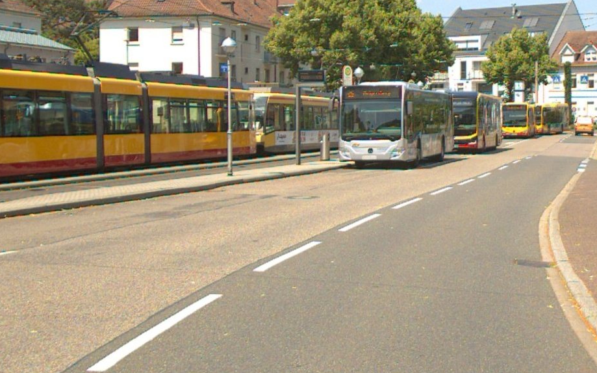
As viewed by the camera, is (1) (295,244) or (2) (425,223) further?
(2) (425,223)

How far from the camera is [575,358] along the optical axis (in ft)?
23.6

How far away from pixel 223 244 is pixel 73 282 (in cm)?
370

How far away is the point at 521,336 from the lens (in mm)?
7890

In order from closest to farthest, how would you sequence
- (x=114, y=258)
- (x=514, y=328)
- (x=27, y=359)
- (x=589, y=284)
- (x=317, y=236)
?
(x=27, y=359) → (x=514, y=328) → (x=589, y=284) → (x=114, y=258) → (x=317, y=236)

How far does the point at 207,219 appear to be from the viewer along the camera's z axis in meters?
17.3

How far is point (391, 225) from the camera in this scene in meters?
16.6

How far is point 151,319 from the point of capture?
8.67m

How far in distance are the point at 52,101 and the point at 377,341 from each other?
2508 centimetres

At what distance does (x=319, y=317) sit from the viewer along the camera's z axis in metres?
8.78

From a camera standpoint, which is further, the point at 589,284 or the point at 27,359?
the point at 589,284

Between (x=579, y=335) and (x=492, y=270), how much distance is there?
142 inches

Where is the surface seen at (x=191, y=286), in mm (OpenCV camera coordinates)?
(-1027, 912, 10362)

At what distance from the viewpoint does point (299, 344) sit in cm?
764

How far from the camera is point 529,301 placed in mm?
9601

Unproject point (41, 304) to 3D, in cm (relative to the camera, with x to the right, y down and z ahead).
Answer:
(-222, 97, 944)

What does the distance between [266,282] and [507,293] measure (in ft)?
7.88

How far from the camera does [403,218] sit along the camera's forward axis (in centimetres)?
1778

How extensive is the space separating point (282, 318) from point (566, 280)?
153 inches

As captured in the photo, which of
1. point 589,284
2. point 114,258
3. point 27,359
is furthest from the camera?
point 114,258

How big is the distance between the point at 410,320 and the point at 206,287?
256 centimetres

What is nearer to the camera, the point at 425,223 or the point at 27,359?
the point at 27,359

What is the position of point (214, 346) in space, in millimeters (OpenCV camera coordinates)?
(-591, 1073, 7608)
